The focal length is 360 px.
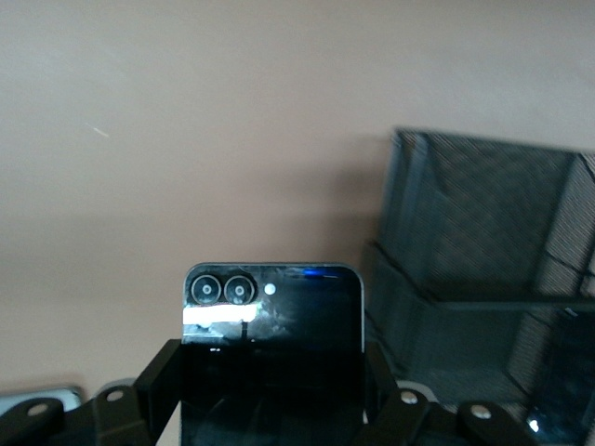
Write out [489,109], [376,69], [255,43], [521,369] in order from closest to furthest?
1. [255,43]
2. [376,69]
3. [489,109]
4. [521,369]

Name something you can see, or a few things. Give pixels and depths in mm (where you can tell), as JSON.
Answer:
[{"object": "black phone", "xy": [274, 311], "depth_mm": 150}, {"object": "black mesh basket", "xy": [483, 269]}]

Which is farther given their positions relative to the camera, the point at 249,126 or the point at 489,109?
the point at 489,109

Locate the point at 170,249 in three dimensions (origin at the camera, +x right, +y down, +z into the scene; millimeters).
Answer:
(-144, 28, 401)

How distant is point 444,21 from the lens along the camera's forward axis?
1.244ft

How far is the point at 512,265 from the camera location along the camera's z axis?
1.568 ft

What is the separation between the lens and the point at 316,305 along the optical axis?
14.9cm

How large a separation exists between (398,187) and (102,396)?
33.5 centimetres

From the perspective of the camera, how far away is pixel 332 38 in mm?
366

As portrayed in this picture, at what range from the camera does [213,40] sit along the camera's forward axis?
0.35m

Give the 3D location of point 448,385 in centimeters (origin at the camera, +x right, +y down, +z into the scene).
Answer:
(20.9, 22.6, 50.1)

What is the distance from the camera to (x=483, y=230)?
45.6 cm

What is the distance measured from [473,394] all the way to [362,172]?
0.35 meters

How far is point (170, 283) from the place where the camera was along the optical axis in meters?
0.41

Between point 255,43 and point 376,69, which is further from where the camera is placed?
point 376,69

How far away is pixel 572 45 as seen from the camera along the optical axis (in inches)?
16.06

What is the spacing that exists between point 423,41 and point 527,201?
0.24 metres

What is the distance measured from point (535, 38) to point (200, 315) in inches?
18.30
